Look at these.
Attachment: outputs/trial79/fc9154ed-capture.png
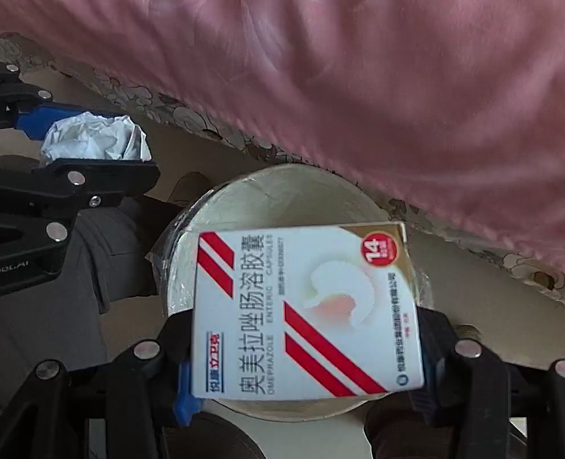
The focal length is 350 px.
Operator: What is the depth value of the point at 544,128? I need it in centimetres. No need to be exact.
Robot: 12
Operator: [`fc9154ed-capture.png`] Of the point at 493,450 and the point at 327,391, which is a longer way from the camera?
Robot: point at 327,391
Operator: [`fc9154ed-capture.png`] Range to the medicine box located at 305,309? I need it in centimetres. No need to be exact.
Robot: 8
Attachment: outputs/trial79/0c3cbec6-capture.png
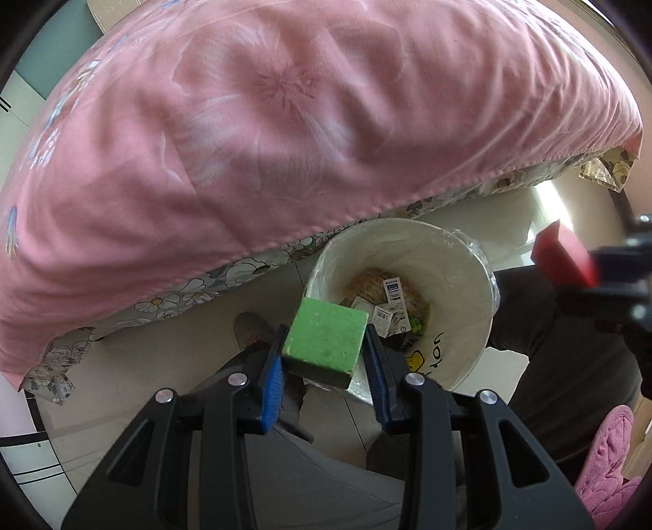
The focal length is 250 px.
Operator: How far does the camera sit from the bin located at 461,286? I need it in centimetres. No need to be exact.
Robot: 33
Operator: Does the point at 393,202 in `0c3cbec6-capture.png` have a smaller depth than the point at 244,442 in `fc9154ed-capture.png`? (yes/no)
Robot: yes
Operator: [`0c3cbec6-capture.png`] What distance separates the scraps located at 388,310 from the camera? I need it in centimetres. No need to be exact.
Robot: 50
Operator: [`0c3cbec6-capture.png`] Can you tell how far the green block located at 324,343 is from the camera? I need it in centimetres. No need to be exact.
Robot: 10
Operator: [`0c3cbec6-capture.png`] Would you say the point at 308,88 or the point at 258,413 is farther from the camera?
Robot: point at 308,88
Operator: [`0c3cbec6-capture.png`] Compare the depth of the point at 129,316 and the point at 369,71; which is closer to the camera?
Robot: point at 369,71
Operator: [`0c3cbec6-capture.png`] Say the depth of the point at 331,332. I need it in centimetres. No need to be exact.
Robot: 10
